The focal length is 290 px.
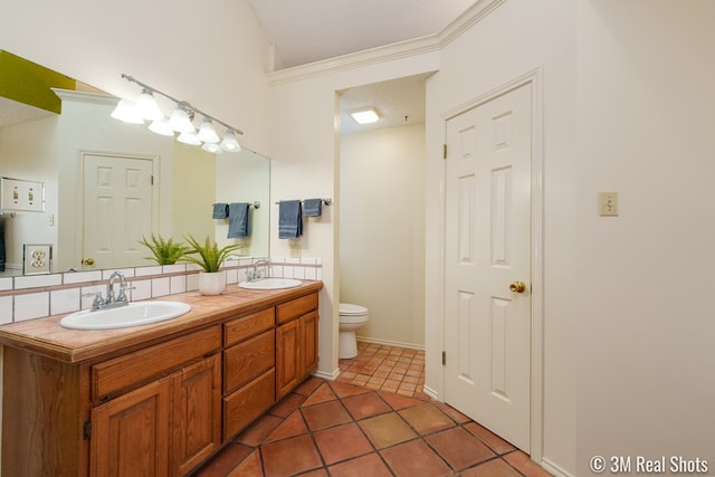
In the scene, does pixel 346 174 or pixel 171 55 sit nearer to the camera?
pixel 171 55

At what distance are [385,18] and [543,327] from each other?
2.43 metres

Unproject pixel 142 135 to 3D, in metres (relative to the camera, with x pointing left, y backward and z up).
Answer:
(1.20, -1.61, 0.57)

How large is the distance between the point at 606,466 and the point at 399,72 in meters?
2.55

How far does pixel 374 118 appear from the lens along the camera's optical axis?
2.91 meters

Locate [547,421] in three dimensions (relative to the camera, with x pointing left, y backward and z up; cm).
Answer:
(-94, -142, -91)

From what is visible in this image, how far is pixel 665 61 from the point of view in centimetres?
121

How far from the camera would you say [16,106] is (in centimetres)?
116

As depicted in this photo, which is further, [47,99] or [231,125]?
[231,125]

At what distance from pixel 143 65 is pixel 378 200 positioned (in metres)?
2.22

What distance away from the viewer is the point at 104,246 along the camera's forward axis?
1.45 metres

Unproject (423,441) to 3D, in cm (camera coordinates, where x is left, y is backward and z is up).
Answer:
(-37, -162, -114)

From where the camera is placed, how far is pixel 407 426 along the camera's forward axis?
175 centimetres

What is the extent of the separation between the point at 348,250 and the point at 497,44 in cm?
232

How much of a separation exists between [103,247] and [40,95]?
27.2 inches

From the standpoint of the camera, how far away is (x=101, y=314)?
1257mm

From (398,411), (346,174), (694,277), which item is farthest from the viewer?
(346,174)

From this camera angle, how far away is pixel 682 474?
1197 mm

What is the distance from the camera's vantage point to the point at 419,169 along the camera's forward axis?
303 centimetres

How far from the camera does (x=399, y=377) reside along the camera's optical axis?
2398 millimetres

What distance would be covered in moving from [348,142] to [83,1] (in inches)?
91.8

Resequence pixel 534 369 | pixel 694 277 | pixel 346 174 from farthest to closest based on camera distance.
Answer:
1. pixel 346 174
2. pixel 534 369
3. pixel 694 277

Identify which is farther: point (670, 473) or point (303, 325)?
point (303, 325)
